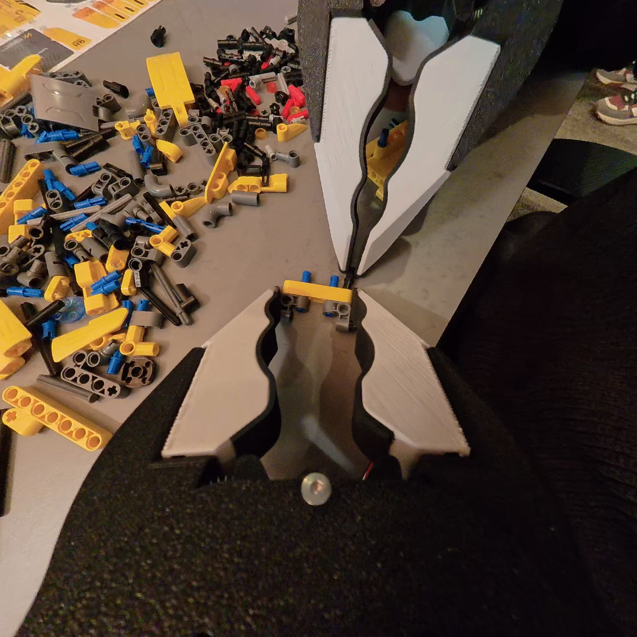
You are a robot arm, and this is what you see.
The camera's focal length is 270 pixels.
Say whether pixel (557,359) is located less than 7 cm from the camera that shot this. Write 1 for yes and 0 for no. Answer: 0
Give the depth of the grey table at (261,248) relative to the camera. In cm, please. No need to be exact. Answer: About 16 cm from the camera.
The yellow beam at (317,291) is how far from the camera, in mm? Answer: The depth is 148 mm.
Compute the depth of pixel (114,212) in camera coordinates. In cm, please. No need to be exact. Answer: It's about 17 cm away.
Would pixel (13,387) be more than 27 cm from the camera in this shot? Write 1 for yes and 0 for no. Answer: 0
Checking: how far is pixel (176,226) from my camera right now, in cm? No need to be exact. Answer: Roughly 16 cm from the viewpoint.
